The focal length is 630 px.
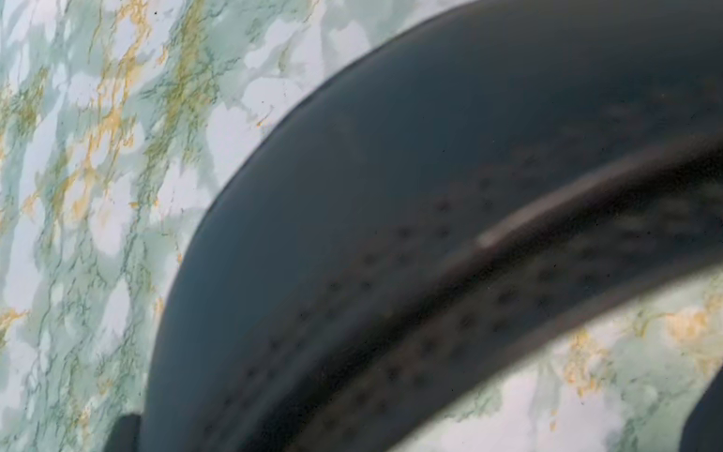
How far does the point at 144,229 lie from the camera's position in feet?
1.395

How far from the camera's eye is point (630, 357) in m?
0.326

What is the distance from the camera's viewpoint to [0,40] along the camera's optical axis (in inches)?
19.04

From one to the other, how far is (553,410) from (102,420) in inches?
11.45

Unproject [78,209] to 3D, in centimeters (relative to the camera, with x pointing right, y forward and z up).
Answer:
(-21.1, 45.1, 0.8)

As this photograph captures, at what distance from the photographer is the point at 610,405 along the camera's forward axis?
1.085 ft

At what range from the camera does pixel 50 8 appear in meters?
0.456

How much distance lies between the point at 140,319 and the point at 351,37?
0.229 m

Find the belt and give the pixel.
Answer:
[516,109]

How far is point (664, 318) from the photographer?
0.320m

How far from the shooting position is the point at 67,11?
0.449 m

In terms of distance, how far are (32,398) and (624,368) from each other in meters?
0.399

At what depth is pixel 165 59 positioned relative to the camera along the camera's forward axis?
0.410m

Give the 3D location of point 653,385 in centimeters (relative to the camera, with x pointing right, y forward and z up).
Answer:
(11.3, 32.4, -5.7)
